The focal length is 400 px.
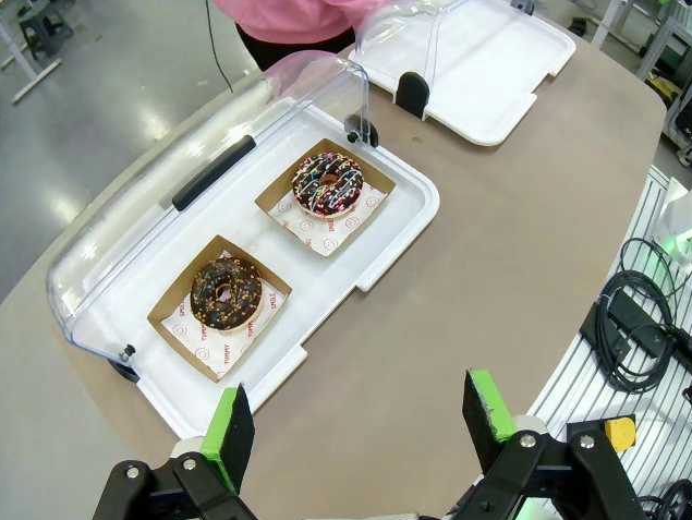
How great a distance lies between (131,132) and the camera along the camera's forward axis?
174.6 centimetres

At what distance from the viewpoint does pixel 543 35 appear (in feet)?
2.297

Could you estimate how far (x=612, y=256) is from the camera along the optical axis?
50.7cm

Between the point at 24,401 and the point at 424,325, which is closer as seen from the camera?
the point at 424,325

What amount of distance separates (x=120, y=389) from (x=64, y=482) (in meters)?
1.135

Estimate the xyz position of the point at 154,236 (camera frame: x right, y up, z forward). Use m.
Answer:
(-0.191, 0.024, 0.361)

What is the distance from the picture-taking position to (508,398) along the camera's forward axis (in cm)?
43.8

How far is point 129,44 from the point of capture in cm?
210.2

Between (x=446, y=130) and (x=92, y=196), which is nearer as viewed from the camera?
(x=446, y=130)

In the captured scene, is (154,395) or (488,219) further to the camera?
(488,219)

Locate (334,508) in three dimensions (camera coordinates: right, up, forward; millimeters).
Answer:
(-14, -286, 393)

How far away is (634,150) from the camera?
589mm

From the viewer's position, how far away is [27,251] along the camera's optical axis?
1481mm

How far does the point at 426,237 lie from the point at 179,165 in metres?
0.325

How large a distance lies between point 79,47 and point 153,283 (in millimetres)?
2914

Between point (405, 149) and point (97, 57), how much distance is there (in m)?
2.644

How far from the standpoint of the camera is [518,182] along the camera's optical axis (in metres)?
0.557
